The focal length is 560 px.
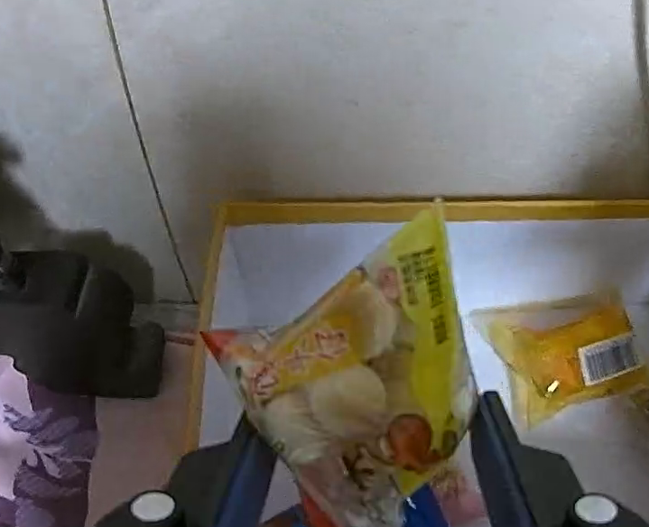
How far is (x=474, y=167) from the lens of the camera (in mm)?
310

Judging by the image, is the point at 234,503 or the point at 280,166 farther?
the point at 280,166

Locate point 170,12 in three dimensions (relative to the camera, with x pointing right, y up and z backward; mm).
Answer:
(-76, 119, -240)

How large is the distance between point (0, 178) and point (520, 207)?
0.33 m

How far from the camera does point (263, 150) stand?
1.005 feet

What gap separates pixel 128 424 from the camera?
34.7cm

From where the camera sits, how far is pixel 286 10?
241 millimetres

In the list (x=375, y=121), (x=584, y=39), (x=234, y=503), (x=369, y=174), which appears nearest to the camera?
(x=234, y=503)

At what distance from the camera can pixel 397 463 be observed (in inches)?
3.70

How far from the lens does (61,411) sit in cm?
35.2

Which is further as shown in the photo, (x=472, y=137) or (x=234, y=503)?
(x=472, y=137)

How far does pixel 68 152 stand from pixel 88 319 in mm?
101

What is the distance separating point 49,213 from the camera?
346 mm

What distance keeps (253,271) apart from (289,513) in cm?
14.8

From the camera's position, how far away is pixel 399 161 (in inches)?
12.17

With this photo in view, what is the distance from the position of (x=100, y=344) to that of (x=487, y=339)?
0.25 metres

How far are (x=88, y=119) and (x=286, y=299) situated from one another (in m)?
0.17

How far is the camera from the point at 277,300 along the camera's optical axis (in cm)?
36.7

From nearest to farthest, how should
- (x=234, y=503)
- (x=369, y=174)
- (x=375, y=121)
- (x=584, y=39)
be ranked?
(x=234, y=503), (x=584, y=39), (x=375, y=121), (x=369, y=174)

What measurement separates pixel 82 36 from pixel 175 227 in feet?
0.47

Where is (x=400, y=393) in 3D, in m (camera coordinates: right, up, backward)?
(0.013, -0.023, -0.094)

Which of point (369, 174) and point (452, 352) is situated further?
point (369, 174)

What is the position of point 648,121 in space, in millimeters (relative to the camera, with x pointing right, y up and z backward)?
(186, 83, -276)
